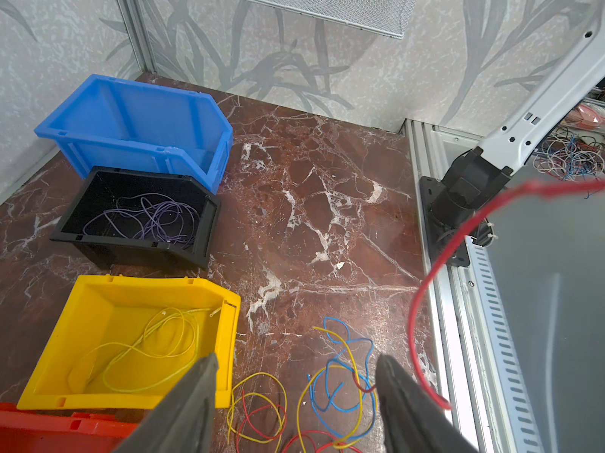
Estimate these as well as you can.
Which has the lower depth value, the spot at pixel (81, 311) or the spot at pixel (586, 379)? The spot at pixel (81, 311) is nearer.
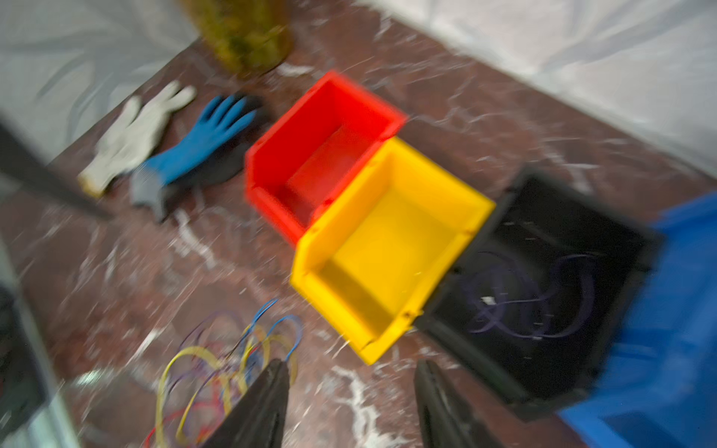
Which has the lower depth value, the spot at pixel (318, 376) or the spot at pixel (204, 281)? The spot at pixel (318, 376) is nearer.
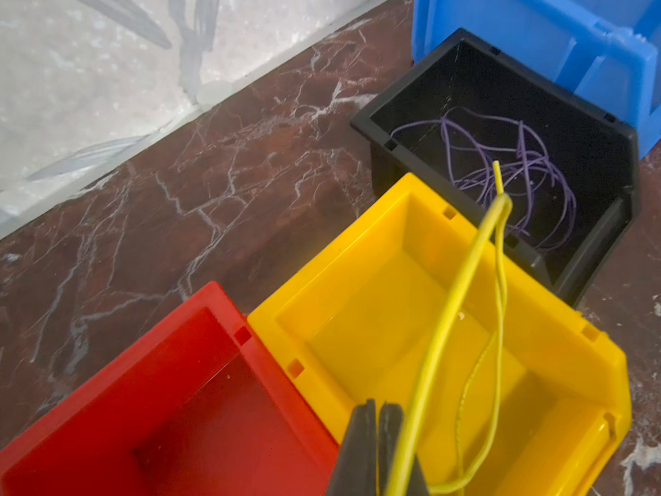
Which has the lower depth value, the spot at pixel (158, 185) or the spot at pixel (25, 418)? The spot at pixel (25, 418) is nearer.
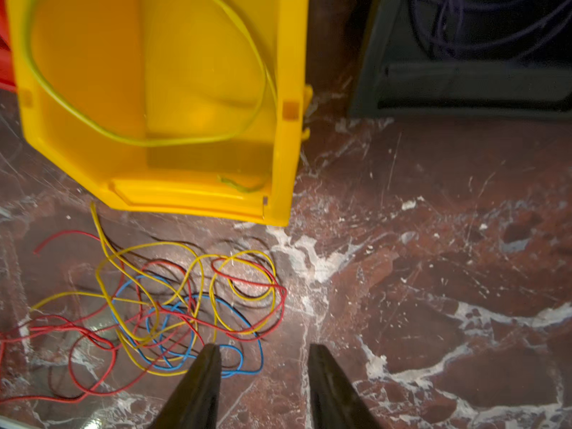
Which has the lower depth value, the spot at pixel (208, 300) or the spot at pixel (341, 126)? The spot at pixel (341, 126) is nearer.
